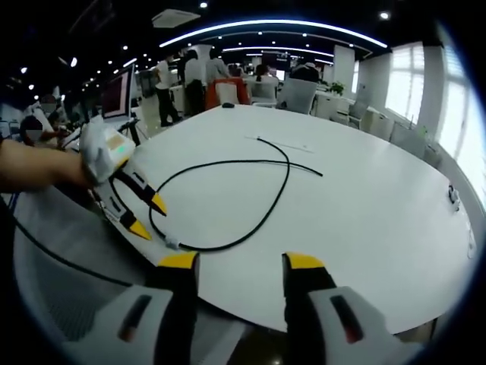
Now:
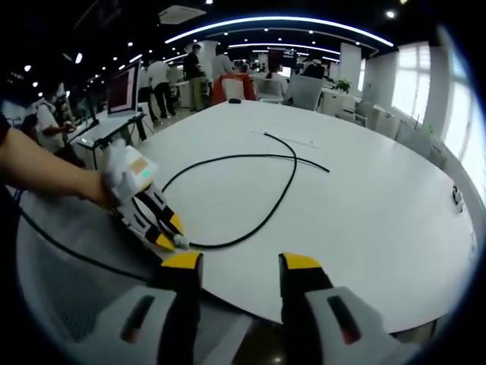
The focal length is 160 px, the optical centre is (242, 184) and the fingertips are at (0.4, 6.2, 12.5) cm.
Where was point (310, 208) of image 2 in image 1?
[304, 212]
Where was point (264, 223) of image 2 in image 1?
[259, 227]
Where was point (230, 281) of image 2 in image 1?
[225, 286]
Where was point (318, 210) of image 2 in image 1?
[312, 214]
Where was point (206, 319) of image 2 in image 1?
[200, 324]
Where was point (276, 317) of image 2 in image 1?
[272, 323]
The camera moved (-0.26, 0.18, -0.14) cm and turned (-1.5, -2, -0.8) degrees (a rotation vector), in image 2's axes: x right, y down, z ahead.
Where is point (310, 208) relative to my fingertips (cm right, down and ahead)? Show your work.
In image 1: (304, 212)
Lens distortion: small
With the camera's turn undone = (304, 212) rotated by (1.5, 2, 0.8) degrees = (310, 209)
Shift in y = 209 − 208 = 1 px, too small to triangulate
Depth by eye ≈ 34.0 cm
Right of the camera ≈ 15.4 cm
Down from the camera ≈ 5.6 cm
From the fingertips = (right, down, depth) − fingertips = (15.4, 5.6, 34.0) − (0.4, 6.2, 12.5) = (15.0, -0.6, 21.5) cm
Is that point where the fingertips would close? no
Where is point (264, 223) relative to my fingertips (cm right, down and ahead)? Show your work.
In image 1: (259, 227)
Lens distortion: small
With the camera's turn undone = (259, 227) rotated by (1.5, 2, 0.8) degrees = (264, 223)
Shift in x = 264 − 264 = 0 px, too small to triangulate
Depth by eye ≈ 31.2 cm
Right of the camera ≈ 4.4 cm
Down from the camera ≈ 7.8 cm
From the fingertips = (right, down, depth) − fingertips = (4.4, 7.8, 31.2) − (0.4, 6.2, 12.5) = (4.0, 1.6, 18.7) cm
Is that point where the fingertips would close? no
